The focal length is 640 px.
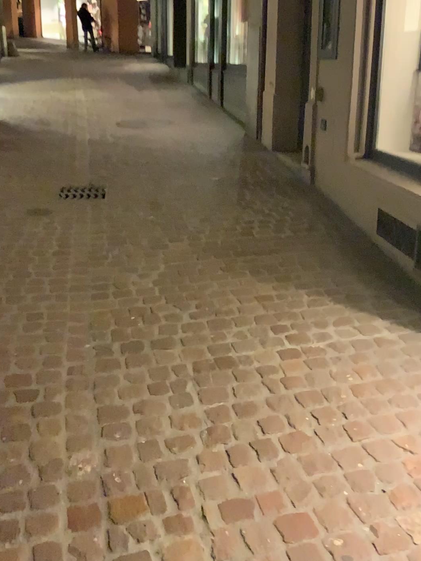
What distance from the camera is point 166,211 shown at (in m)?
4.37

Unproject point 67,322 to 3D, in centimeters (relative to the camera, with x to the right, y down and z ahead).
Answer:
(-64, 19, 285)

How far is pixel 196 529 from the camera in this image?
69.1 inches

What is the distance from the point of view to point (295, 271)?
338cm

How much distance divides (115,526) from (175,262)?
1919 mm

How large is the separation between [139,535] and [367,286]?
6.09 feet

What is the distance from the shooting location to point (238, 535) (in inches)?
68.2

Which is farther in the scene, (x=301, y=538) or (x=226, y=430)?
(x=226, y=430)

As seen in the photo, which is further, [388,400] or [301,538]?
[388,400]

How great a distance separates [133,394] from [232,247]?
1.56 meters

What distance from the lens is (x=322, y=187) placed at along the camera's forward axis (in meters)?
4.74

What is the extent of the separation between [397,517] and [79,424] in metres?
1.04

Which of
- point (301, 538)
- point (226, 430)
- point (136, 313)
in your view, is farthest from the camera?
point (136, 313)

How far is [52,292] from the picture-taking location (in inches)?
123

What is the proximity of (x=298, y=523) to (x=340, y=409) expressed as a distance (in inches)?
21.9

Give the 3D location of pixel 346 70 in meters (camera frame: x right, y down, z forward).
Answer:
(0.90, -1.40, 4.24)

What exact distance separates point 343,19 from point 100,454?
3338mm

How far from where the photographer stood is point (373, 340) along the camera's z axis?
2.68m

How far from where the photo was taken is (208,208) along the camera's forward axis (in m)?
4.42

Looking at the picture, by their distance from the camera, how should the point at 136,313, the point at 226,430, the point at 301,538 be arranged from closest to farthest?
the point at 301,538
the point at 226,430
the point at 136,313

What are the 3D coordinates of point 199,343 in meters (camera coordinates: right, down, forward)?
(-0.05, 0.26, 2.68)

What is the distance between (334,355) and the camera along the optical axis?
8.44 ft
